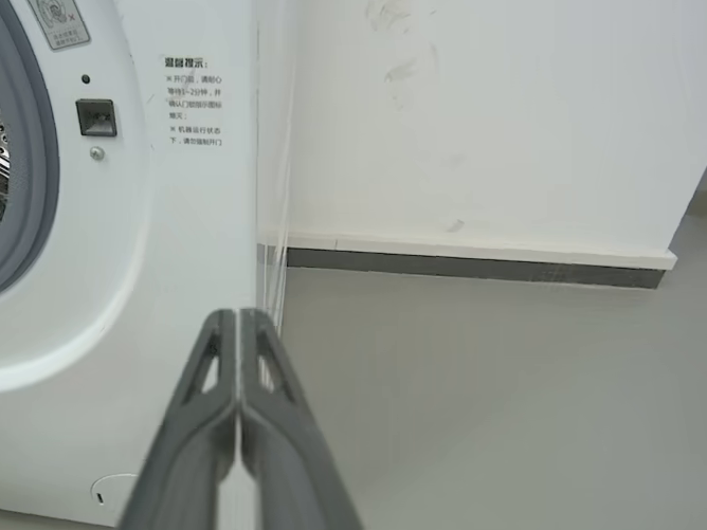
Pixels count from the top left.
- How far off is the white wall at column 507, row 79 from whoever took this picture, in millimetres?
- 860 mm
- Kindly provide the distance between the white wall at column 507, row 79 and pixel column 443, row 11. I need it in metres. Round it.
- 0.14 m
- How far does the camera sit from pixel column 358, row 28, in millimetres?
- 815 mm
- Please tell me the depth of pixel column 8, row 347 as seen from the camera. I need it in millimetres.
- 386 mm
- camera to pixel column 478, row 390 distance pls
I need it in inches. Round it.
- 32 in
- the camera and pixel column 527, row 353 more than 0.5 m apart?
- yep
